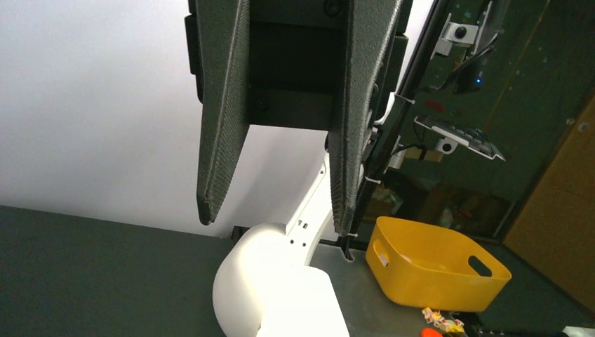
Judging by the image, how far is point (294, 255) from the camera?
423 mm

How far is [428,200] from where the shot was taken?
310.5 centimetres

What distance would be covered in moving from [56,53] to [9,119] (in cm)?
15.7

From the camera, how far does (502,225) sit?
11.221 ft

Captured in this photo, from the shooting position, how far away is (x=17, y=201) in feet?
2.007

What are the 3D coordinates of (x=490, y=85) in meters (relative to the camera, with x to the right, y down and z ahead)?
(1.702, -0.767, 2.710)

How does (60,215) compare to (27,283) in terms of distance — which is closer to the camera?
(27,283)

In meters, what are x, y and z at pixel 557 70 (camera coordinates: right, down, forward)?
(2.360, -0.920, 2.768)

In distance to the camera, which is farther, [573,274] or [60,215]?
[573,274]

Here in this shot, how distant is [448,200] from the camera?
3.156 m

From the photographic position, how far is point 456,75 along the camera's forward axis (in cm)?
49.9

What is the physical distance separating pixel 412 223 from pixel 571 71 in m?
3.155

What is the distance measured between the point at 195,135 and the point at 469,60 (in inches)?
20.30

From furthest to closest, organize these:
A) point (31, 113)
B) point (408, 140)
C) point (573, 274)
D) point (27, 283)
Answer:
1. point (573, 274)
2. point (408, 140)
3. point (31, 113)
4. point (27, 283)

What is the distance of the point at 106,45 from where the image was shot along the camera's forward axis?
0.541m

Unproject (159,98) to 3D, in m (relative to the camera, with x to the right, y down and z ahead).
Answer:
(-0.271, -0.139, 0.586)

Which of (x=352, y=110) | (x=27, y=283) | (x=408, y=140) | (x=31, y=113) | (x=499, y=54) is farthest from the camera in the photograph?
(x=499, y=54)

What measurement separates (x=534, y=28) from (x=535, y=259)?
7.401ft

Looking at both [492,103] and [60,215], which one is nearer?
[60,215]

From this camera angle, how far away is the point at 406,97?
2.267 feet

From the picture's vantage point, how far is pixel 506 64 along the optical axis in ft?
8.705

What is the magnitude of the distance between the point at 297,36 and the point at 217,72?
5.9 cm

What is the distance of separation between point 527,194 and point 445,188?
1040 mm
